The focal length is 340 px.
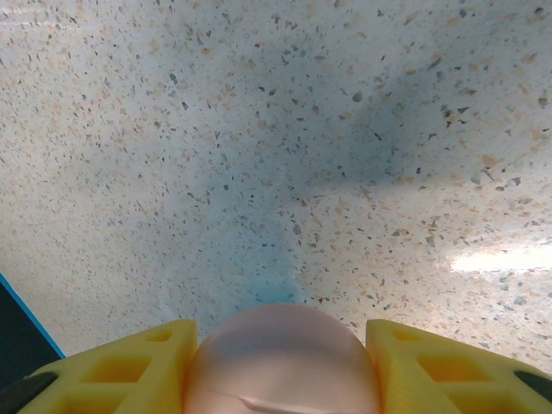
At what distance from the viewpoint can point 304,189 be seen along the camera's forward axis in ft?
0.452

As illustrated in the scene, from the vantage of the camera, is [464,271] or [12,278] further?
[12,278]

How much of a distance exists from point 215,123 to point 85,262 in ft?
0.675

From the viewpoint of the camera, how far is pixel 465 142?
0.101m

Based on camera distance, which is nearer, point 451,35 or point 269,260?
point 451,35

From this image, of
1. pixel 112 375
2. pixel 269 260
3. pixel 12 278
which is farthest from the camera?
pixel 12 278

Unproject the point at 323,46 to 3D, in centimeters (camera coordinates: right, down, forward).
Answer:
(1.5, -5.3, 10.8)

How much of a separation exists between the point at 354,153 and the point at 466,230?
0.150ft

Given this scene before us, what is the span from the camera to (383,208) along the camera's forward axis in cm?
12.5

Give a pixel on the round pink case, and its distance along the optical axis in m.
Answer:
[280, 362], 0.073 m

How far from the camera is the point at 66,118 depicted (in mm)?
196

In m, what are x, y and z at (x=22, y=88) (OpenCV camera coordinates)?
(-0.155, -0.074, 0.203)

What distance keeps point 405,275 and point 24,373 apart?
1.934 ft

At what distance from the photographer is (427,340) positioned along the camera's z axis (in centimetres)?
7.5

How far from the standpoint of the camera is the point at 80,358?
0.226 ft

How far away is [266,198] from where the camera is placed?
150mm

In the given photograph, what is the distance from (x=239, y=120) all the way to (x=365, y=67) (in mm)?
54

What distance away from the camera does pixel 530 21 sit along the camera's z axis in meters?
0.082
